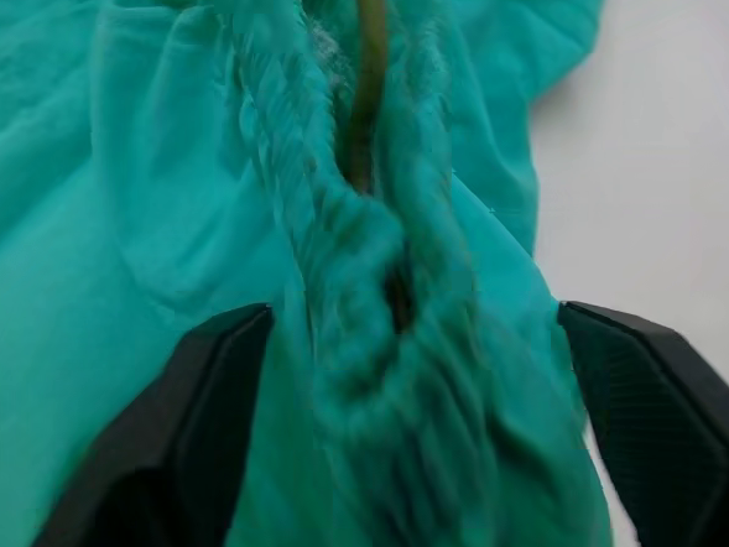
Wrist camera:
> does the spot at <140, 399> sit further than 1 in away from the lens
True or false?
True
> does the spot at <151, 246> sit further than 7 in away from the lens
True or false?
False
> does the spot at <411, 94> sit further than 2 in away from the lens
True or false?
True
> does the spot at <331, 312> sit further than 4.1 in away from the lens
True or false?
False
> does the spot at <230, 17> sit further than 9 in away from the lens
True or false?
False
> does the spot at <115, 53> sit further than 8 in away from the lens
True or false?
False
